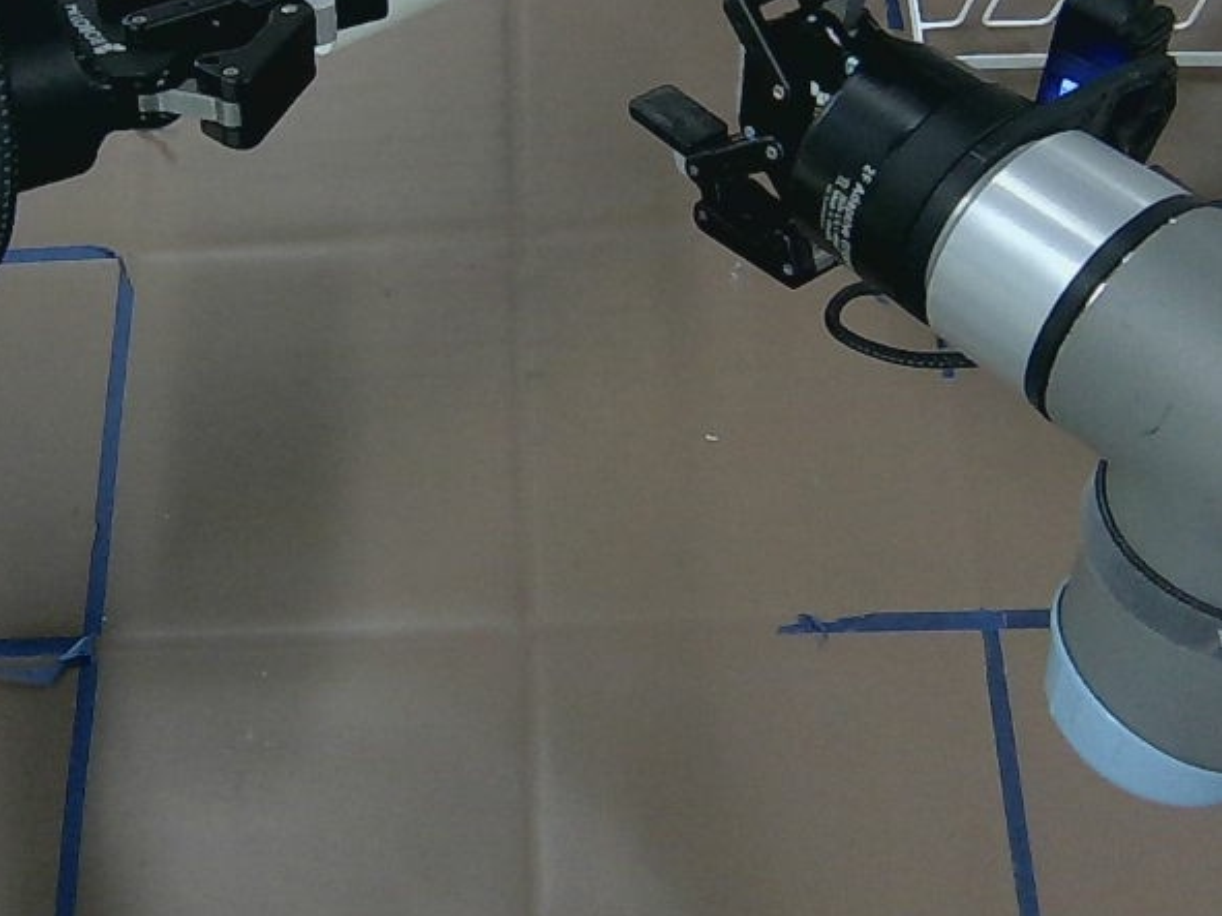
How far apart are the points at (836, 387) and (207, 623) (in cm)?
37.9
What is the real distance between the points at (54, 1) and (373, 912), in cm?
50.3
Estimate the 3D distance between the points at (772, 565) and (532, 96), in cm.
33.1
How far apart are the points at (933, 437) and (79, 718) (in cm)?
49.7
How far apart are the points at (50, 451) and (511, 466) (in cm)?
26.9
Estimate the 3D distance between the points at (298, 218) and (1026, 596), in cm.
47.3
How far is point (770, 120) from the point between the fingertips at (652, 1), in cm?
8.2
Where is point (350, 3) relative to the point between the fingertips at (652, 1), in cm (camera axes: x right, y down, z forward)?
-11.5, 0.4, -1.8
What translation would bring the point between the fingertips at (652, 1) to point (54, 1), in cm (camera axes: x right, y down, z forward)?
-20.4, 1.5, -8.7
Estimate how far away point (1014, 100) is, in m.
0.437
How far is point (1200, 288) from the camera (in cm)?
37.3
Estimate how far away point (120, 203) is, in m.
0.909
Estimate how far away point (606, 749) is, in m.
0.759
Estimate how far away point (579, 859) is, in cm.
73.7
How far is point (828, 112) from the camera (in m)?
0.452
